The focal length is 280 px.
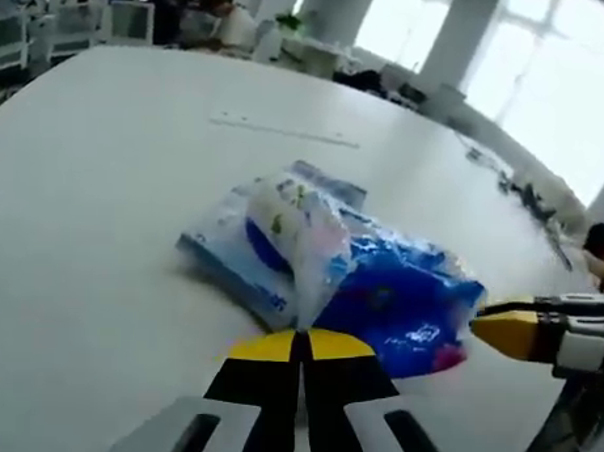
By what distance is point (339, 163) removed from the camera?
44.1 centimetres

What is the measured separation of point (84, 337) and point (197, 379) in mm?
83

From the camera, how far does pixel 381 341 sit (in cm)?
14.3

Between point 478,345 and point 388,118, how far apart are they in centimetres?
77.4

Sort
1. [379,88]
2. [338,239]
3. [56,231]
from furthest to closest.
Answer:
1. [379,88]
2. [56,231]
3. [338,239]

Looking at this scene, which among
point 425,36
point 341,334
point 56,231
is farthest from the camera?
point 425,36

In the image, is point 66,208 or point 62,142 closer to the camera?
point 66,208

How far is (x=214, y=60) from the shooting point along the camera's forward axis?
72.5 centimetres

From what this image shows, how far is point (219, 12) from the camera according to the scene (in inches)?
64.76

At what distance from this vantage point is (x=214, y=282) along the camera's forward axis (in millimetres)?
208

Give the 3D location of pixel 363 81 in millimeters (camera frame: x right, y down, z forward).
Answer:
(601, -1368, 2364)

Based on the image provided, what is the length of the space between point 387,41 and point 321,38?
1.982 metres

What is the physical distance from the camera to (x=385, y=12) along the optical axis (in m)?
3.109

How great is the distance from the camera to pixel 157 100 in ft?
1.340

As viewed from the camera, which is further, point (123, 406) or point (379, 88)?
point (379, 88)

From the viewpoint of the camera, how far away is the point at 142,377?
0.440ft

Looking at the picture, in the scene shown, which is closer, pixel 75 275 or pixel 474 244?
pixel 75 275

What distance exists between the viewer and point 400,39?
9.791ft

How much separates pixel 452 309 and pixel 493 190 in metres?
0.803

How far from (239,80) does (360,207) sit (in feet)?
1.662

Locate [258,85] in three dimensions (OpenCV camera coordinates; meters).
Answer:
(-0.109, -0.356, 0.640)

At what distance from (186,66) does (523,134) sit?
2.534 m

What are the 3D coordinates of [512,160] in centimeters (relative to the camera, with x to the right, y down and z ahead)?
(183.1, -53.6, 184.9)
